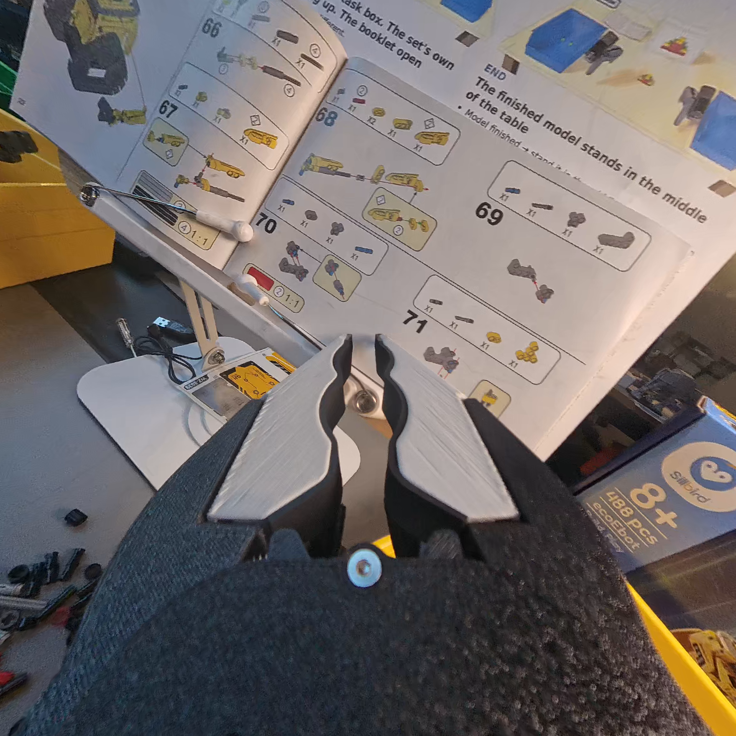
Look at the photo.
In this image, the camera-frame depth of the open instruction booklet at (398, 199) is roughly 151 mm.
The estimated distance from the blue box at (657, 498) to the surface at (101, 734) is 315 mm.
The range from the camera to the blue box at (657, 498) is 228 mm.
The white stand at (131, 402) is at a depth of 263 mm.
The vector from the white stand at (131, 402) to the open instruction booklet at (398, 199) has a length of 268 mm.
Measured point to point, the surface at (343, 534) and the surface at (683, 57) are 341 mm apart.
